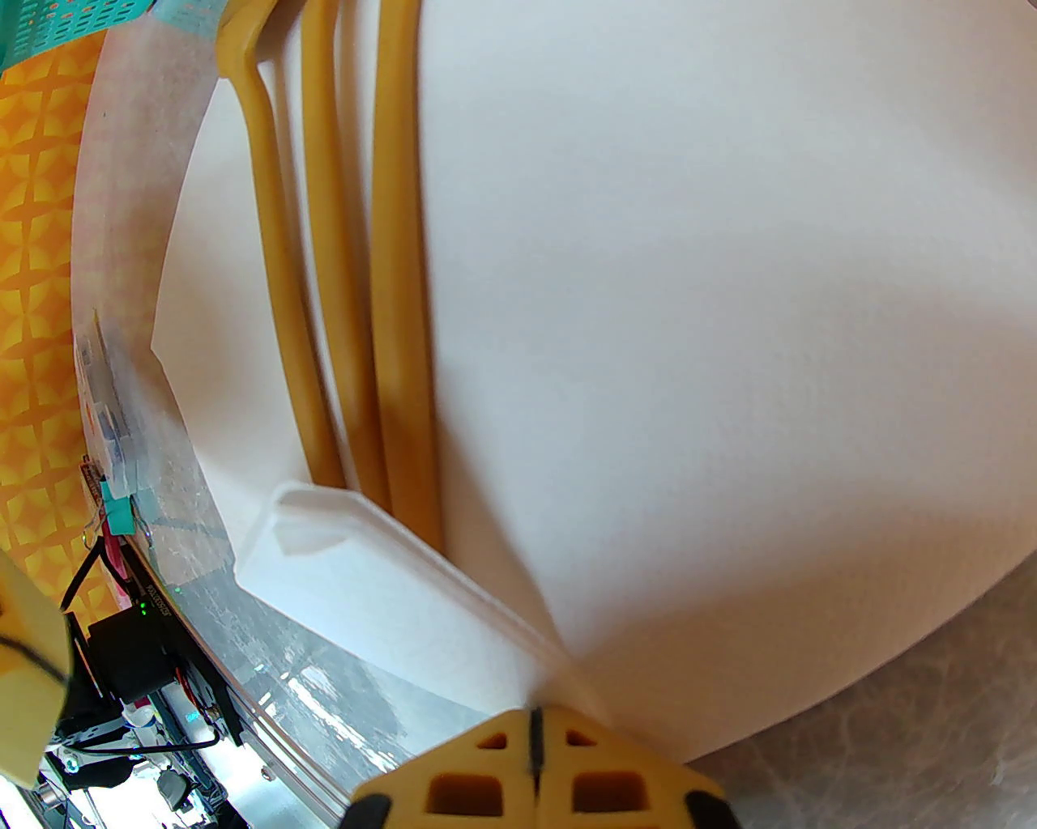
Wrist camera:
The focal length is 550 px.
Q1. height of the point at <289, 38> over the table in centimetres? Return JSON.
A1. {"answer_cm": 0.0}

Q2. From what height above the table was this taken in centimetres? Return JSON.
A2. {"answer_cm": 6.2}

